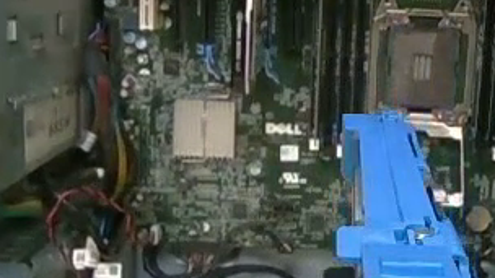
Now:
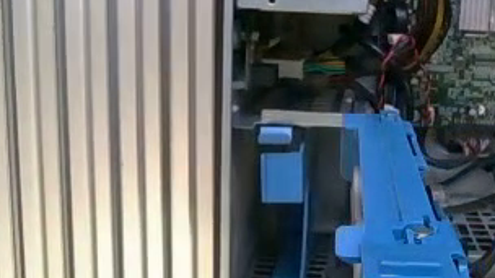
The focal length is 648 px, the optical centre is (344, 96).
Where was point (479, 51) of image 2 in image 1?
[200, 173]
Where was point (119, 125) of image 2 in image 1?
out of view
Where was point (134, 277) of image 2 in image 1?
out of view
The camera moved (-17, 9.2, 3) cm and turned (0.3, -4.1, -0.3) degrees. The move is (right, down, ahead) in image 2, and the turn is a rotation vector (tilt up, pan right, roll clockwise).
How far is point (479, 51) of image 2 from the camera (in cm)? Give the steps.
Match in image 1: (200, 173)
Lens distortion: small
With the camera's turn undone = (200, 173) rotated by (-0.3, 4.1, 0.3) degrees = (248, 175)
Disparity in x = 248 - 479 = -231 px
Pixels from centre = 248 - 344 = -96 px
Depth = (focal length * move right - pixels from centre * move ahead) / disparity = (648 * (-17) - (-96) * 3) / (-231) = (-11016 - (-288)) / (-231) = -10728 / (-231) = 46.4 cm
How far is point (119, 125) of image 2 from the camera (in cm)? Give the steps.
Match in image 1: out of view, so can't triangulate
Estimated depth ~ 49.7 cm
